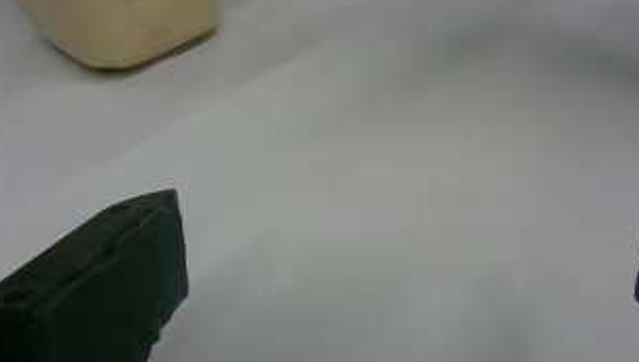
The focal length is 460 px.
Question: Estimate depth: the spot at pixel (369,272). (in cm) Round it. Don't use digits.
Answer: Seventeen centimetres.

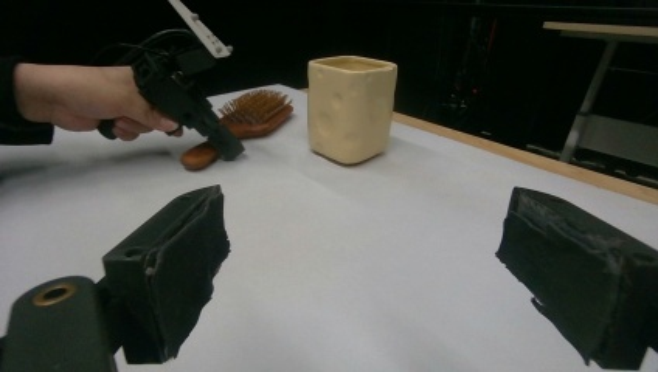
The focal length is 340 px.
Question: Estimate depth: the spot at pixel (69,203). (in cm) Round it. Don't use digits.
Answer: Thirty-two centimetres.

